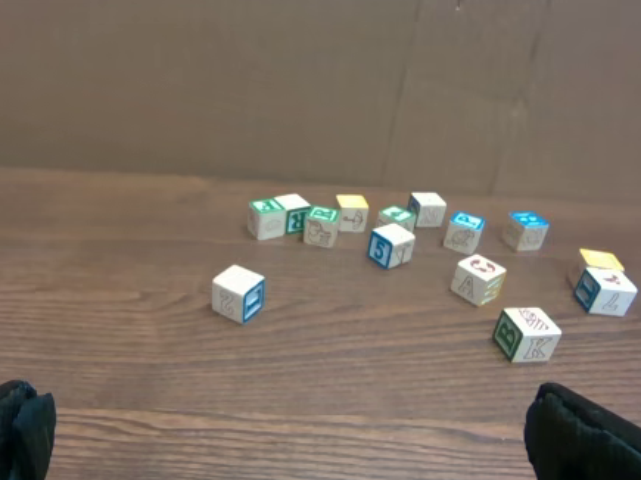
| more distant: pixel (151, 52) or pixel (459, 393) | Pixel (151, 52). |
| real distance pixel (459, 393) to pixel (382, 97) | 37.4 centimeters. |
| pixel (544, 237) depth from viewpoint | 56.0 centimeters. |
| direct distance pixel (379, 448)–pixel (151, 52) | 48.5 centimeters. |
| pixel (379, 448) depth from viewpoint | 29.0 centimeters. |
| pixel (171, 276)/pixel (161, 133) closer to camera | Pixel (171, 276). |
| pixel (382, 97) camera depth | 58.7 centimeters. |
